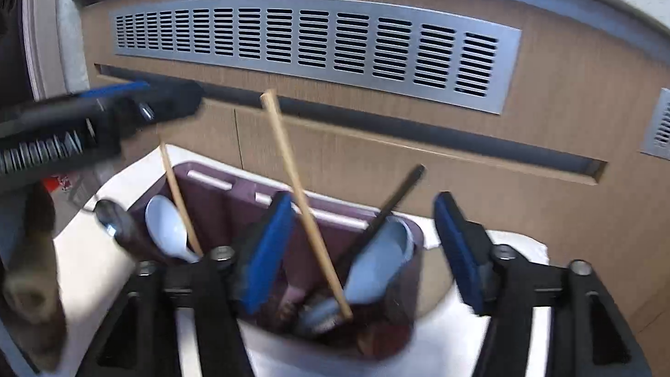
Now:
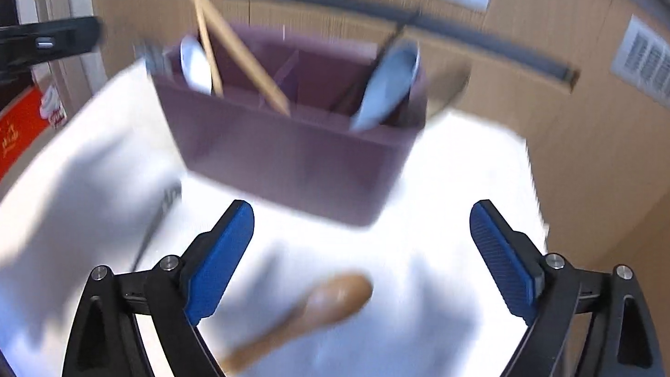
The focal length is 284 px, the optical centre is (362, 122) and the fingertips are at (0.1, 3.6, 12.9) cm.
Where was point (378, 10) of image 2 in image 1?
[374, 122]
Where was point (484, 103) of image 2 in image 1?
[499, 212]
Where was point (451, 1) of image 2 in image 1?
[459, 104]
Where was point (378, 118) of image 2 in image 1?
[366, 303]
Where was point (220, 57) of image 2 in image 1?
[193, 210]
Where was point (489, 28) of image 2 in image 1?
[506, 130]
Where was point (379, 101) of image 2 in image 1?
[367, 284]
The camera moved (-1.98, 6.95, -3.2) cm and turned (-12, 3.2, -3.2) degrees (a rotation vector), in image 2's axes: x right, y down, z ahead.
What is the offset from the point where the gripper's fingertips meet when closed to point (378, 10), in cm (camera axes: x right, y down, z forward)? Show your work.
In image 1: (374, 122)
Lens distortion: too large to triangulate
Depth by eye ≈ 30.7 cm
Right of the camera ≈ 1.8 cm
Down from the camera ≈ -12.8 cm
Offset = (right, down, depth) − fingertips = (1.8, -12.8, 30.7) − (0.1, 3.6, 12.9) = (1.7, -16.4, 17.8) cm
Between the fingers? no
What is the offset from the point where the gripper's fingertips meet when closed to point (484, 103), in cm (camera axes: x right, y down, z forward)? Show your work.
In image 1: (499, 212)
Lens distortion: too large to triangulate
Depth by eye ≈ 33.3 cm
Right of the camera ≈ 15.4 cm
Down from the camera ≈ -2.3 cm
Offset = (right, down, depth) − fingertips = (15.4, -2.3, 33.3) − (0.1, 3.6, 12.9) = (15.3, -5.9, 20.4) cm
Between the fingers? no
